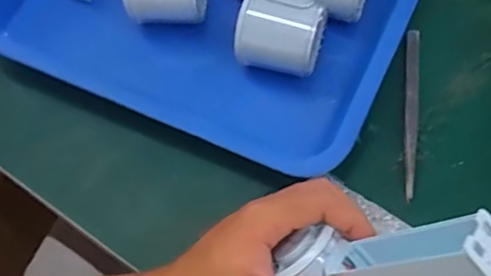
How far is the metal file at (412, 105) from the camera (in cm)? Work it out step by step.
Edge pixels: (413, 29), (409, 202)
Physical size ≈ 13.1 cm
Size in the image = √((413 - 409)² + (202 - 29)²) = 173 px
Focal length ≈ 550 px
Depth = focal length × physical size / size in the image = 550 × 13.1 / 173 = 41.6 cm
